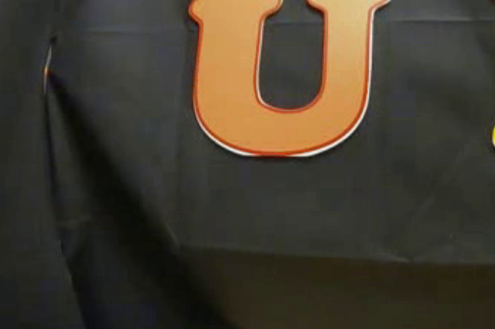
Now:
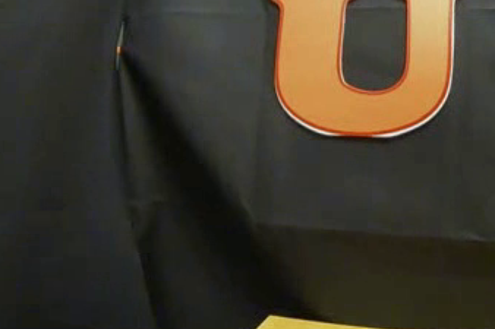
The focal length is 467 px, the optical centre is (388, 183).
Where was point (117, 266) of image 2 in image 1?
[52, 287]
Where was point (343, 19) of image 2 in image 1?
[260, 35]
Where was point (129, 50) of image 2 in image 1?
[55, 71]
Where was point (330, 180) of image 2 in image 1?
[248, 200]
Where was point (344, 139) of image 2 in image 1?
[262, 159]
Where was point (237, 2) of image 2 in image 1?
[159, 20]
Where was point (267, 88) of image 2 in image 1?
[186, 108]
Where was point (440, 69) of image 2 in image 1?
[357, 84]
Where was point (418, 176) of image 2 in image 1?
[335, 195]
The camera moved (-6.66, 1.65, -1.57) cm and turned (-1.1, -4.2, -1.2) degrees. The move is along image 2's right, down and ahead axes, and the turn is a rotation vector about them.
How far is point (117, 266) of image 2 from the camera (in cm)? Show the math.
In image 1: (52, 287)
Lens distortion: too large to triangulate
Depth by eye: about 65.9 cm
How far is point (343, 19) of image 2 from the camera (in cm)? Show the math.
In image 1: (260, 35)
Lens distortion: too large to triangulate
Depth by eye: about 65.3 cm
